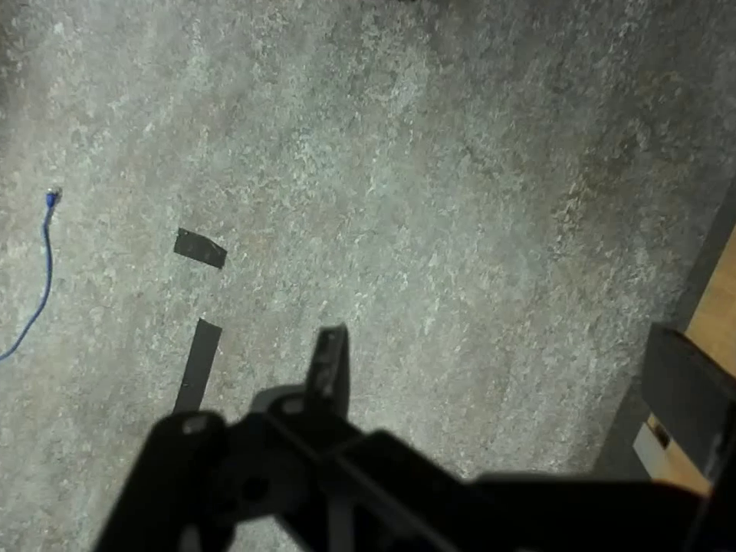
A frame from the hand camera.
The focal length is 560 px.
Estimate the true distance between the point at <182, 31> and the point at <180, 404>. Approx. 28.1 inches
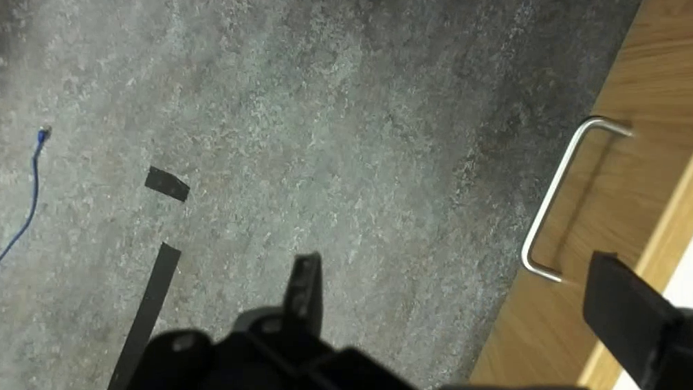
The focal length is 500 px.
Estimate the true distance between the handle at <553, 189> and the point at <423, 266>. Approx. 32.8 inches
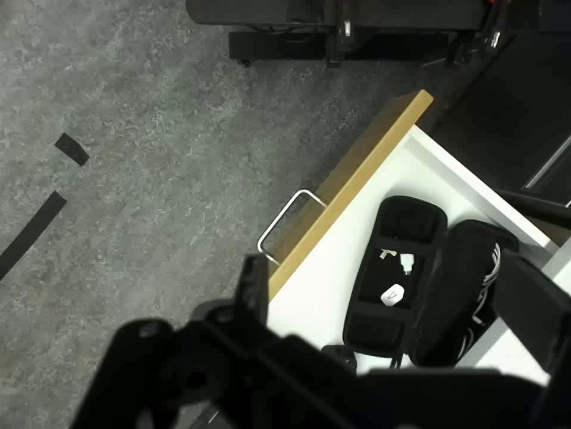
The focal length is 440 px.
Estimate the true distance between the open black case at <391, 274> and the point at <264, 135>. Approx. 31.6 inches
